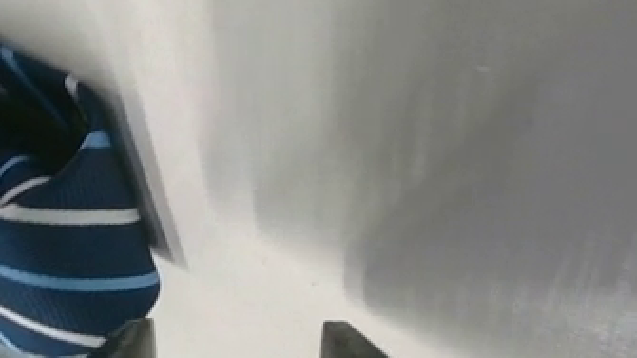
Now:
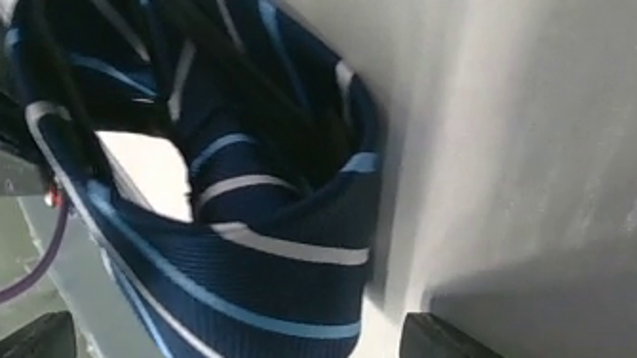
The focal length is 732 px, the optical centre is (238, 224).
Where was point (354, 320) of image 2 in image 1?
[148, 271]
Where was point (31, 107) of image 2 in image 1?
out of view
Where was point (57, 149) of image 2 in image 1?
out of view
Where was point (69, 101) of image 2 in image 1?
out of view
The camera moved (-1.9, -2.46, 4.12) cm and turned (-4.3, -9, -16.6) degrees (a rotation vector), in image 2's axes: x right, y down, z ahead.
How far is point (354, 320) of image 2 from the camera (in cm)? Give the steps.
Same point in image 1: (148, 271)
Lens distortion: small
Without the rotation = (148, 271) rotated by (4.3, 9, 16.6) degrees = (260, 206)
Shift in y = 206 - 320 = -114 px
Pixels from centre = 206 - 224 = -18 px
Depth = (focal length · move down - pixels from centre · move ahead) / shift = (732 · (-2.46) - (-18) · 4.12) / (-114) = (-1800.72 - (-74.16)) / (-114) = -1726.56 / (-114) = 15.1 cm
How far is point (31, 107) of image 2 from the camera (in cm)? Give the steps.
Same point in image 1: out of view, so can't triangulate
Estimated depth ≈ 13.9 cm
